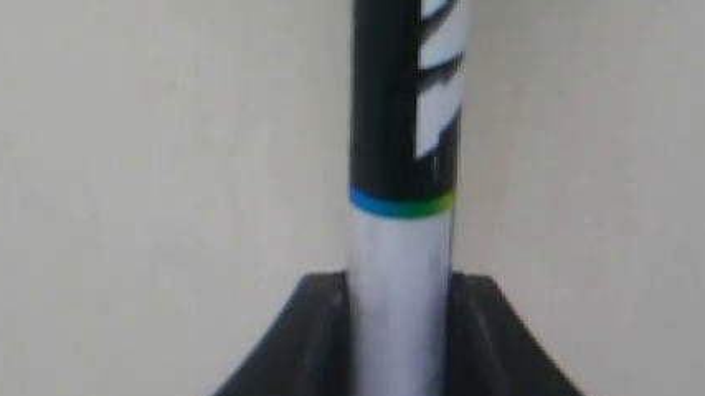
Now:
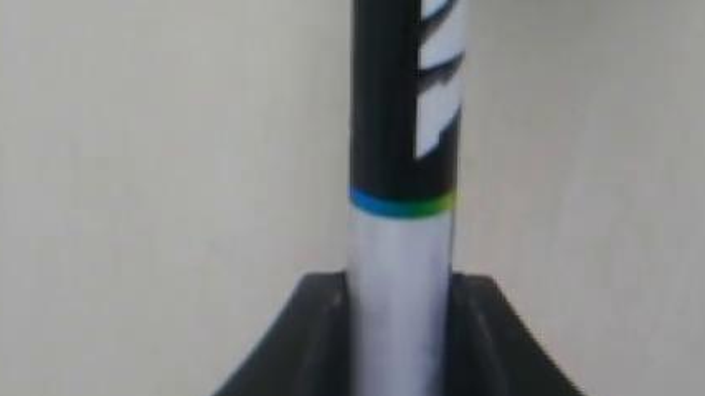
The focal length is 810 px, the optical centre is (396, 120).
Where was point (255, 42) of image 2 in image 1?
[175, 68]
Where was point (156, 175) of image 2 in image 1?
[93, 210]
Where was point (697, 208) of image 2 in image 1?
[637, 209]
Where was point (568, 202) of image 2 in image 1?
[504, 211]
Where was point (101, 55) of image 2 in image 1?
[28, 92]
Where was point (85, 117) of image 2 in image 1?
[19, 156]
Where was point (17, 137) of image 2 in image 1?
out of view
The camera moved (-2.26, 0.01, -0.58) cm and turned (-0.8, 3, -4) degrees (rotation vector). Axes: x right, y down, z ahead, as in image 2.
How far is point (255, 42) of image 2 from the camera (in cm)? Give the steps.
In image 1: (175, 68)
Lens distortion: small
With the camera's turn undone = (175, 68) rotated by (0.8, -3, 4) degrees = (133, 39)
Shift in x = 133 - 255 = -122 px
Pixels from centre = 133 - 396 = -263 px
Depth = (focal length · move right - pixels from centre · move ahead) / shift = (810 · (-2.26) - (-263) · (-0.58)) / (-122) = (-1830.6 - 152.54) / (-122) = -1983.14 / (-122) = 16.3 cm
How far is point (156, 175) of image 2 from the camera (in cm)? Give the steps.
In image 1: (93, 210)
Lens distortion: small
With the camera's turn undone = (93, 210) rotated by (0.8, -3, 4) degrees = (39, 177)
Shift in x = 39 - 156 = -117 px
Pixels from centre = 39 - 396 = -357 px
Depth = (focal length · move right - pixels from centre · move ahead) / shift = (810 · (-2.26) - (-357) · (-0.58)) / (-117) = (-1830.6 - 207.06) / (-117) = -2037.66 / (-117) = 17.4 cm
